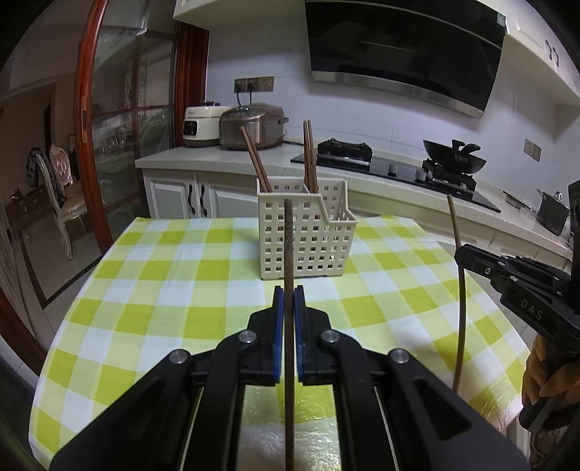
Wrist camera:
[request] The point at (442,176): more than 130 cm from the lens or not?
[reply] no
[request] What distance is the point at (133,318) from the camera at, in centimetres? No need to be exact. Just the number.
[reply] 25
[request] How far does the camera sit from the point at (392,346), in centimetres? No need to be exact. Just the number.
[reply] 25
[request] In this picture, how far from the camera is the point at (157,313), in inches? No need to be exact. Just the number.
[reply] 11
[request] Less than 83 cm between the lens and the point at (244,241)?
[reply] yes
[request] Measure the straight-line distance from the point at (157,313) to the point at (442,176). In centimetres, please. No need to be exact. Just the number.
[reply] 96
